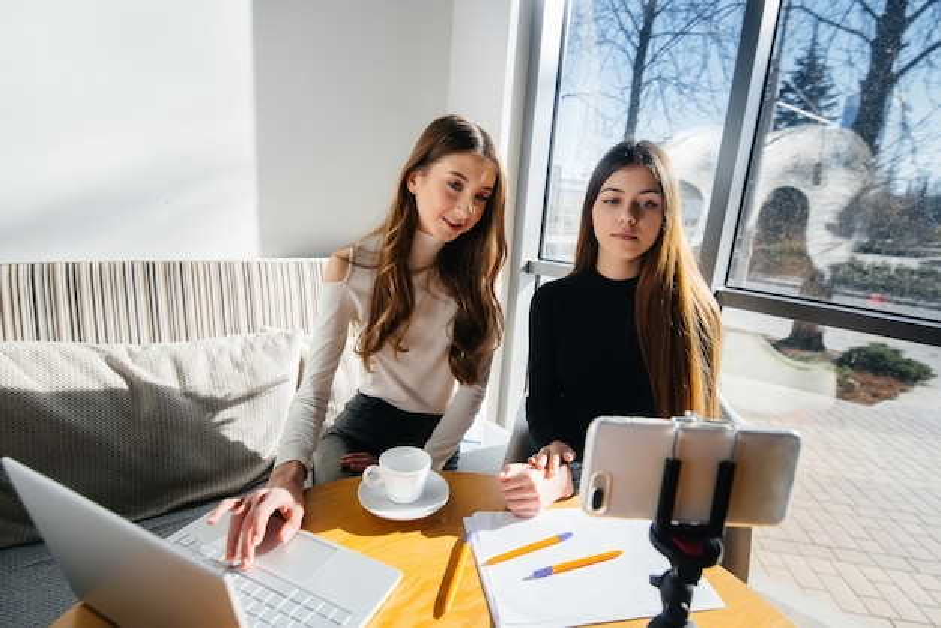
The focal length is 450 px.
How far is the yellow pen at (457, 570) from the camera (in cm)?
60.8
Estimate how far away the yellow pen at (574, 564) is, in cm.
62.5
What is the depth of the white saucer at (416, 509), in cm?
73.6
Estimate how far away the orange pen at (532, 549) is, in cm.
65.7
